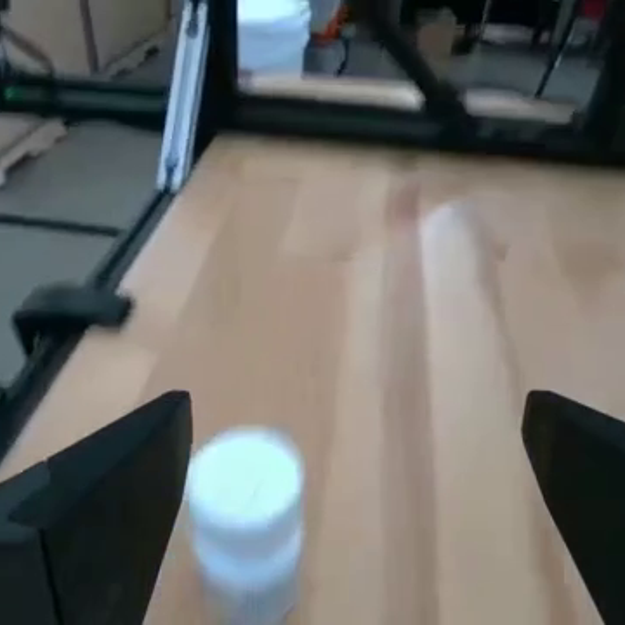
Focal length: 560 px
(1) Tell me the along-axis distance from the gripper's tips to the white bottle at <243, 492>.
Solution: roughly 33mm
(2) Operator check: the white bottle at <243, 492> left or right of TCP?
Solution: left
(3) Wrist camera view: which way, up or down, to aim the gripper at the white bottle at <243, 492>?
Solution: down
